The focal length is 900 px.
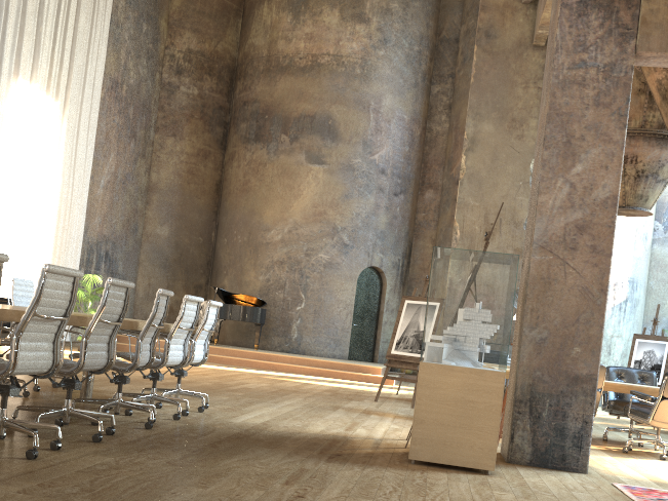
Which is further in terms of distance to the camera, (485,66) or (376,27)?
(376,27)

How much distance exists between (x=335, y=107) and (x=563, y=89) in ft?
47.0

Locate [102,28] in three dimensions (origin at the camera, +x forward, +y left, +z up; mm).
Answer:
(17865, 4577, 4371)

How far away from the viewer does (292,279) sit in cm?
2108

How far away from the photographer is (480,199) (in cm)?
1433

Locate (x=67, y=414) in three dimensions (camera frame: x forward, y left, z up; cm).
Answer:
(560, 170, -104)

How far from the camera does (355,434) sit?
780 cm

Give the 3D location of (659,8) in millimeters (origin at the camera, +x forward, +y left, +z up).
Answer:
(7380, -2528, 1874)

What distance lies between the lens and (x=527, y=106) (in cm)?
1441

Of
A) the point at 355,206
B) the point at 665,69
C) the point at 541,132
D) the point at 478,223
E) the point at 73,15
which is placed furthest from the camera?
the point at 355,206

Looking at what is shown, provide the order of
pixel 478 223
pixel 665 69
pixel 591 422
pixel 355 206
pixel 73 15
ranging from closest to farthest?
1. pixel 591 422
2. pixel 665 69
3. pixel 478 223
4. pixel 73 15
5. pixel 355 206

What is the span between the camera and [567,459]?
708 cm

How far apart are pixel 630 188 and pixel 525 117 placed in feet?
9.69

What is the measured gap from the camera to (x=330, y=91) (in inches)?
846

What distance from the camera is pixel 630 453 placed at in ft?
30.9

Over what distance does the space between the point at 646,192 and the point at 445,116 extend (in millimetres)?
7774

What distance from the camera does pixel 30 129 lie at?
15073mm

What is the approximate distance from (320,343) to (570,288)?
14023mm

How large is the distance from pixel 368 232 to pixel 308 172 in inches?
78.7

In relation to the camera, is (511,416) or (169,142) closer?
(511,416)

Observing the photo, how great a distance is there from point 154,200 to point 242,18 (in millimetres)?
5436

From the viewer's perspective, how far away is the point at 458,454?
20.6 ft

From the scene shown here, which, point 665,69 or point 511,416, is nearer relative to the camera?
point 511,416
